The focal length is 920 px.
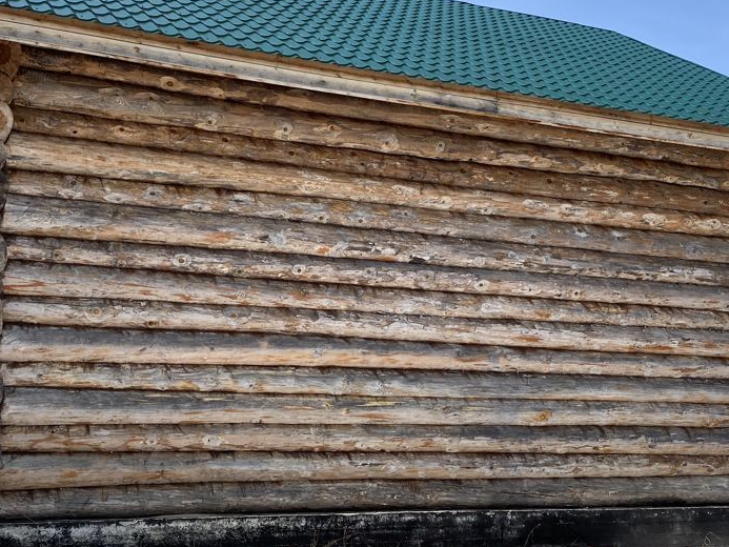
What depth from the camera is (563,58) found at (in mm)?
10723

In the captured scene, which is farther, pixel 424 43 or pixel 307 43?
pixel 424 43

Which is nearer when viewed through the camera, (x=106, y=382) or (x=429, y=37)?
(x=106, y=382)

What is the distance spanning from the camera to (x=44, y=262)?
6625mm

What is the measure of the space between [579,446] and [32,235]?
5325 millimetres

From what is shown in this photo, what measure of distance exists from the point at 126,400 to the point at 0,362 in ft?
3.16

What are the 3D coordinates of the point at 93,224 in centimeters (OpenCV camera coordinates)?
(-205, -37, 677)

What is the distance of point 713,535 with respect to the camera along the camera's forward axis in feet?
30.7

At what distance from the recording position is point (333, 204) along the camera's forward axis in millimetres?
7820

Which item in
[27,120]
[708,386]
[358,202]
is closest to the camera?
[27,120]

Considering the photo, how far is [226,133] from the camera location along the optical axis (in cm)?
739

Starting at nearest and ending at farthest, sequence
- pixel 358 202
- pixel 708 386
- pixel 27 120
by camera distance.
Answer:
pixel 27 120 < pixel 358 202 < pixel 708 386

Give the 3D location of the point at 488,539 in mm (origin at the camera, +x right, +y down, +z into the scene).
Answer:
(1061, 2302, 8145)

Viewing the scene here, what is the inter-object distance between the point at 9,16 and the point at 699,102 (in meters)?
7.11

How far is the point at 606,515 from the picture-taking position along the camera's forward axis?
8.79 m

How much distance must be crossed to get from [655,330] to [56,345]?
5.87 meters

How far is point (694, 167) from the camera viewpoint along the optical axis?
9730 millimetres

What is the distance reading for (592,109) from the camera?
8.60 metres

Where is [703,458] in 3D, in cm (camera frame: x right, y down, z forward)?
(335, 184, 956)

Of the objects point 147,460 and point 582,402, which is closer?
point 147,460

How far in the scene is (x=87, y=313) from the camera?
264 inches

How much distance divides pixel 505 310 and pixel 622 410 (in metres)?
1.62

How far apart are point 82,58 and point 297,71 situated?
1.68m
